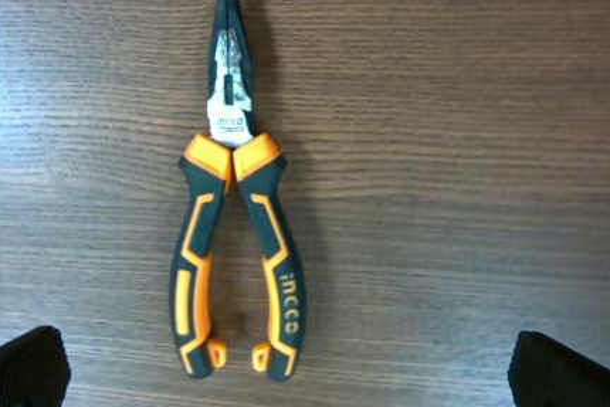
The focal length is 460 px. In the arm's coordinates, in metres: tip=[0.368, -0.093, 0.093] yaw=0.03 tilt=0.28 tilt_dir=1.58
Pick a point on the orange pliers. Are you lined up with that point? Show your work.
Orange pliers: at (257, 185)
Spot straight below the gripper: (289, 240)
Offset right in the image ≈ -0.012 m
Offset up in the image ≈ 0.022 m
Image right, in the arm's axes = (cos(yaw), sin(yaw)) = (cos(0.03), sin(0.03)) = (1.000, 0.030)
Image up, in the arm's axes = (-sin(yaw), cos(yaw)) = (-0.030, 1.000)
Move = offset right · image right + offset up · image up = -0.012 · (1.000, 0.030) + 0.022 · (-0.030, 1.000) = (-0.013, 0.022) m
Target = tip + move = (0.368, -0.093) + (-0.013, 0.022) = (0.355, -0.071) m
Length of the move = √((-0.013)² + 0.022²) = 0.026 m
Lined up (within 0.02 m)? 0.026 ≥ 0.02, so no
